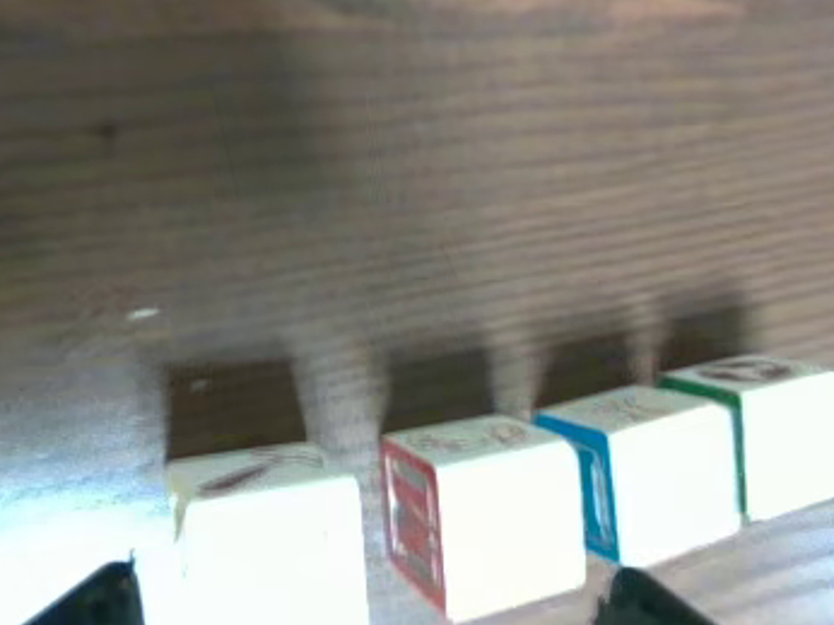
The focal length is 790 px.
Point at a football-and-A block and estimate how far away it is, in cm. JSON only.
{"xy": [266, 505], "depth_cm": 13.0}
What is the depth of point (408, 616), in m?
0.177
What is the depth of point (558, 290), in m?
0.184
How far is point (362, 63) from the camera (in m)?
0.163
